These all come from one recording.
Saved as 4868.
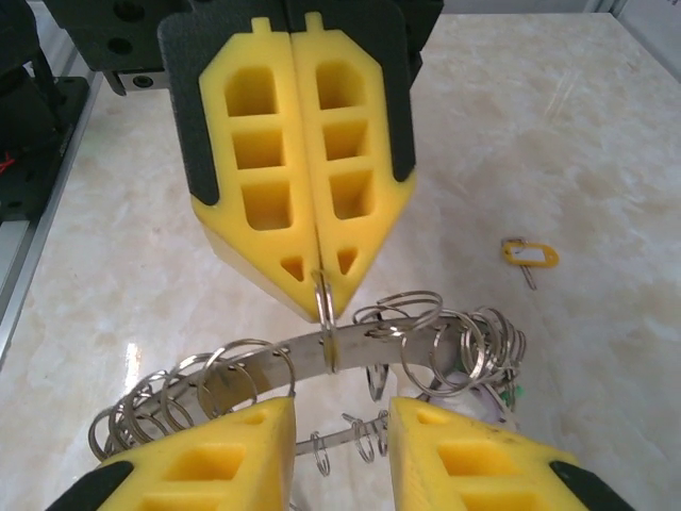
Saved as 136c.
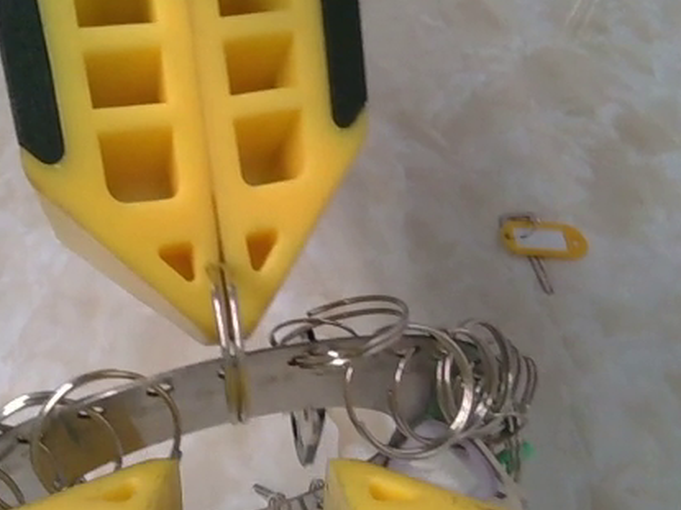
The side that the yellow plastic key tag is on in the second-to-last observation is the right.
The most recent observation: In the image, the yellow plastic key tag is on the right.
